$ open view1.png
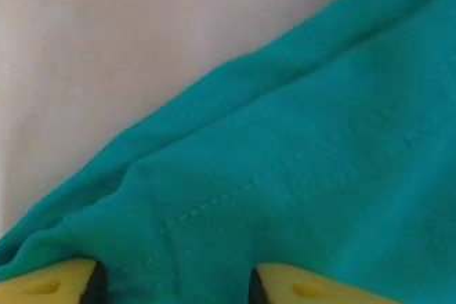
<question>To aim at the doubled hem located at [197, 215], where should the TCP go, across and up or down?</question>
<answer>Jog 0.3 cm to the right and 1.5 cm up.</answer>
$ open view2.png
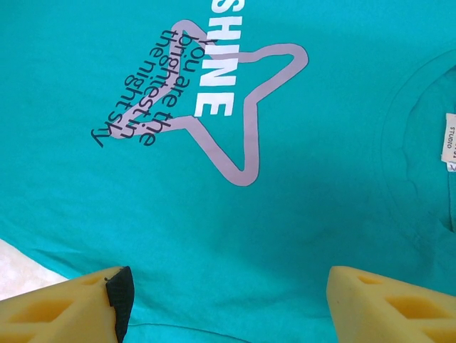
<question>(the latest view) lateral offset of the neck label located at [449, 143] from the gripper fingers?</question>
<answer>15.7 cm to the right to line up with the neck label located at [449, 143].</answer>
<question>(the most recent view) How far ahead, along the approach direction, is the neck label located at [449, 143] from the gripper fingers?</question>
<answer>The neck label located at [449, 143] is 11.7 cm ahead.</answer>
